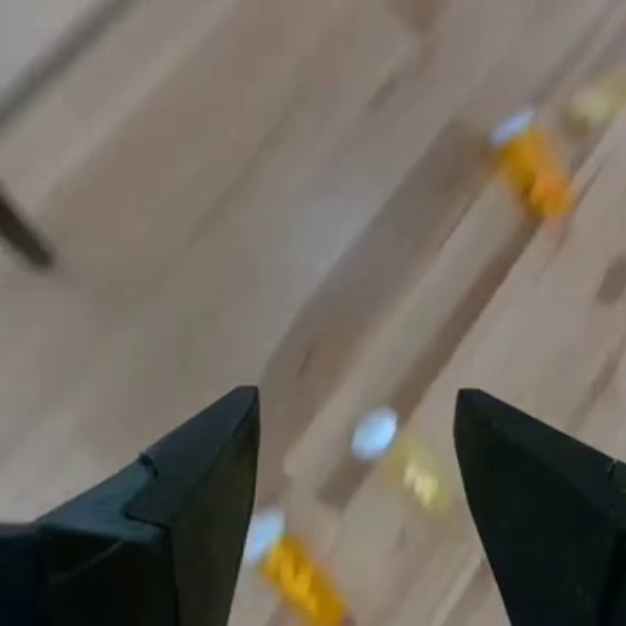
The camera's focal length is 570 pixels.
[request] Which vertical rule-of-thirds line is the orange bottle located at (x=527, y=162) farther from: left or right?
[reply] Left
[request] After rotating the image 360 degrees, does the paler yellow bottle located at (x=385, y=444) appear to the left of the orange bottle located at (x=527, y=162)?
[reply] Yes
